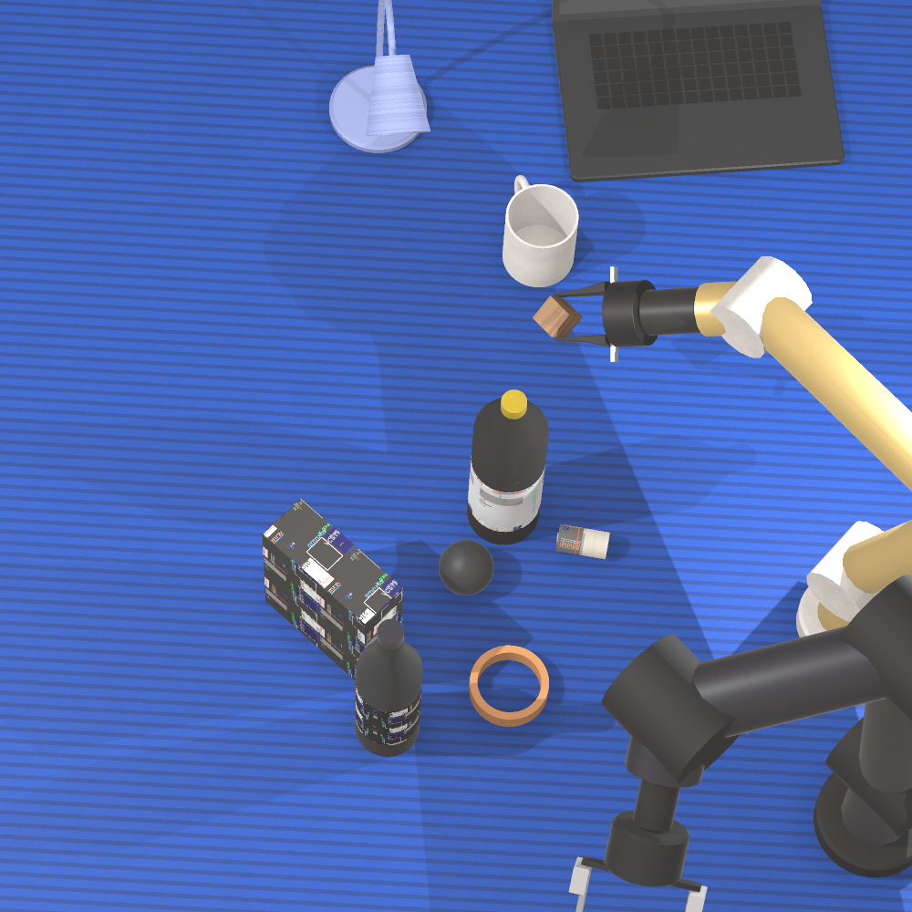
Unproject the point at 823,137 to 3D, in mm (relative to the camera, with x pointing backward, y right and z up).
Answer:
(-4644, 469, 408)

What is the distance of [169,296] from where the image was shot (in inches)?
178.51

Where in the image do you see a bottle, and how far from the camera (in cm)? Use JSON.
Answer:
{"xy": [388, 692], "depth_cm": 411.0}

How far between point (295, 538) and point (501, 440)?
0.26m

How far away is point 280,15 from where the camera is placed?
4.71 metres

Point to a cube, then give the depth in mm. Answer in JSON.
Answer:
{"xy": [557, 316], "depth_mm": 4283}

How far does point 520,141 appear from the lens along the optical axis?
4.64 meters

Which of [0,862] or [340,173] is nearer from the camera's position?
[0,862]

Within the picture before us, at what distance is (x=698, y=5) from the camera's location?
4.71 m

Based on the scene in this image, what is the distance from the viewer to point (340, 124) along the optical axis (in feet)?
15.17

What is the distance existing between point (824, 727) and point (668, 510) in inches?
13.09

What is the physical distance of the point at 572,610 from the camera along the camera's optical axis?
172.15 inches

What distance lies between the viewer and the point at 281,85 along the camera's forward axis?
4667 millimetres

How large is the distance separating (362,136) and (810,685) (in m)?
1.25

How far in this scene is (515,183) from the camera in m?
4.55

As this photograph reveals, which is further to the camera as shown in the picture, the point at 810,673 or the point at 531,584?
the point at 531,584

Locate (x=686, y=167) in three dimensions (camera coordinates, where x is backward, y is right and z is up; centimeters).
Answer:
(-462.0, 29.3, 36.7)

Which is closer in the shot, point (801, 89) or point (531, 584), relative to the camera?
point (531, 584)

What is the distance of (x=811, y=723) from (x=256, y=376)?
0.81 m
